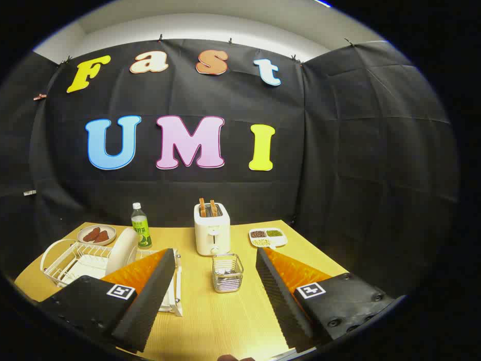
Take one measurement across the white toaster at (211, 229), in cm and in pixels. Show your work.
Actual span ≈ 11.5 cm
Endpoints: (195, 230), (230, 228)
Span in the image = √((230 - 195)² + (230 - 228)²) = 35 px
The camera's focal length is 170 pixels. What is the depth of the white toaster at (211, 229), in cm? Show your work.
Depth = focal length × actual span / span in the image = 170 × 11.5 / 35 = 55.9 cm
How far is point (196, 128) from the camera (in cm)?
81.1
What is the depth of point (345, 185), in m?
0.789
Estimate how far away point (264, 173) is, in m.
0.949
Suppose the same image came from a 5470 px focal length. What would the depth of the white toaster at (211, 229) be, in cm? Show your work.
Depth = focal length × actual span / span in the image = 5470 × 11.5 / 35 = 1797.3 cm
